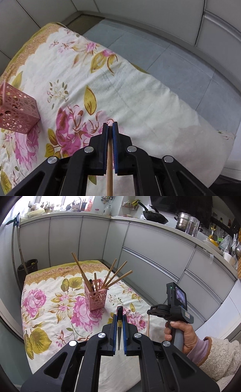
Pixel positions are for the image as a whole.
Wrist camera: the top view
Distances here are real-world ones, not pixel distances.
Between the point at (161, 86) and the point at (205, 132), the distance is 9.9 cm.
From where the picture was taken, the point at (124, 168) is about 6.6 cm away.
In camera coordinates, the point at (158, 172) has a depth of 6.5 cm.
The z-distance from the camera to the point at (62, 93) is 21.5 cm.
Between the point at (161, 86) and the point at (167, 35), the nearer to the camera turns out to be the point at (161, 86).
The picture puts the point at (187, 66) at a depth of 50.8 cm.
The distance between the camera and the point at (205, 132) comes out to 13.0 cm.
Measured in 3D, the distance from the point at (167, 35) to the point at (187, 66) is 19.6 cm.
